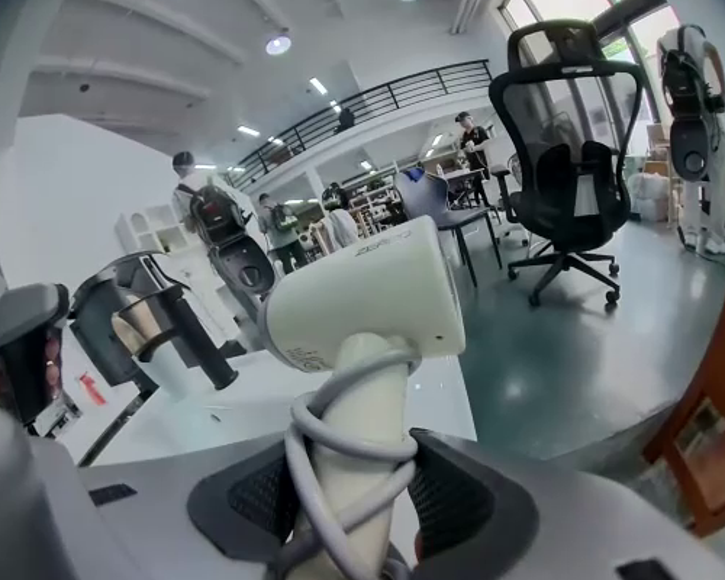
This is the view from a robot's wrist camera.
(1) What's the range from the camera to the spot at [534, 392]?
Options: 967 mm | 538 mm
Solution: 538 mm
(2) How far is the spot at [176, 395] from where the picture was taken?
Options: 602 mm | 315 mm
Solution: 315 mm
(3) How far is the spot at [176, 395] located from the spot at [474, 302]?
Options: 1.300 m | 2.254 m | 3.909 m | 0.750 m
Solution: 1.300 m
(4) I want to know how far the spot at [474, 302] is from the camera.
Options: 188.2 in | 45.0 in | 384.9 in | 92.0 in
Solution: 45.0 in
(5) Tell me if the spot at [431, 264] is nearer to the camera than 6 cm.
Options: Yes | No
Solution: No
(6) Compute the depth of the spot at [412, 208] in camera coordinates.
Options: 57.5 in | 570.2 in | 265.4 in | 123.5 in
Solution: 57.5 in
